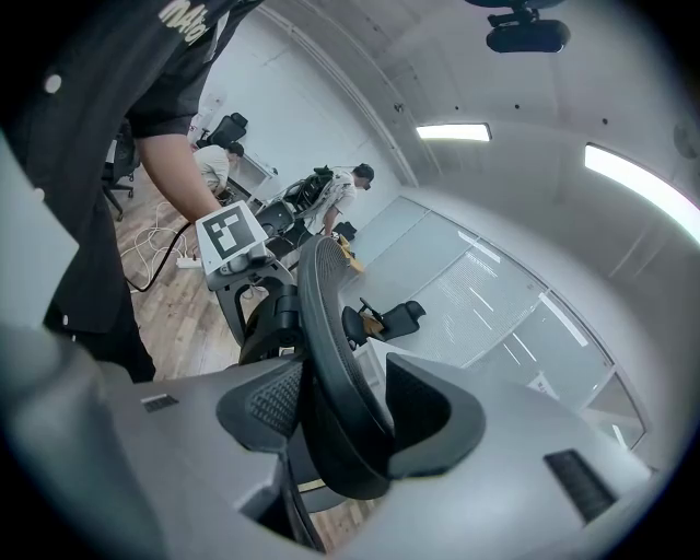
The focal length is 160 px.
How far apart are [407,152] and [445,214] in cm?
166.6

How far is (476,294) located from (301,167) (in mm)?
3192

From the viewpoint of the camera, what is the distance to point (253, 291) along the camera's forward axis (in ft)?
4.663

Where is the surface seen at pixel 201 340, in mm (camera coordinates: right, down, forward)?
(-936, 380, 789)

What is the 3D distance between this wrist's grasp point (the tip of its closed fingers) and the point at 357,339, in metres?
1.516

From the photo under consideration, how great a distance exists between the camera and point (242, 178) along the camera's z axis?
2.281 metres

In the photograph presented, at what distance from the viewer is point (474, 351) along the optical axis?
133.1 centimetres

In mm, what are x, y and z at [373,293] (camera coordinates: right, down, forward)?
(309, 207, 2417)

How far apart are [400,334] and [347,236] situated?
2320mm

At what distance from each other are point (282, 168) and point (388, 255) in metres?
2.319

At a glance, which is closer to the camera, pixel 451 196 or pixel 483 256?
pixel 483 256

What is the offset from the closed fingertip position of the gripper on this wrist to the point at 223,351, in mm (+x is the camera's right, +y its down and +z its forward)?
(-831, 416, 767)

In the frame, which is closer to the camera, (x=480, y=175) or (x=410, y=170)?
(x=480, y=175)

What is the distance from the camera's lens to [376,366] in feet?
3.070

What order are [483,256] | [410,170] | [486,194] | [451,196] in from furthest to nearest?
[410,170] → [451,196] → [486,194] → [483,256]

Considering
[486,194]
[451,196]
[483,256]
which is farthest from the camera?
[451,196]

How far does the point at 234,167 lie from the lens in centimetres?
214.7

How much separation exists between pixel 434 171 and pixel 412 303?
2.766 m

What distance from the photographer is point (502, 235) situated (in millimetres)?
1551

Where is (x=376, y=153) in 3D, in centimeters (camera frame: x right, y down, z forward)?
(46.2, -239.7, 270.6)

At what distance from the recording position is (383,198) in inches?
125.36

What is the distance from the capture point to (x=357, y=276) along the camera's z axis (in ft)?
9.228

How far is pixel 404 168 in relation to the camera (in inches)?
106.62

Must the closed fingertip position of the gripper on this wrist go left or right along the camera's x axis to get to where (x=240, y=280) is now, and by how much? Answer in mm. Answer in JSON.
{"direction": "left", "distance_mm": 155}

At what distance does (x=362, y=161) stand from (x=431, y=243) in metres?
2.014

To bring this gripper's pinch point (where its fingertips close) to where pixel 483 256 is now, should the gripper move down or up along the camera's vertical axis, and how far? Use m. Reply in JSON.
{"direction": "up", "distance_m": 0.323}

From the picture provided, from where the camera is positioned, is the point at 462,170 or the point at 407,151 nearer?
the point at 462,170
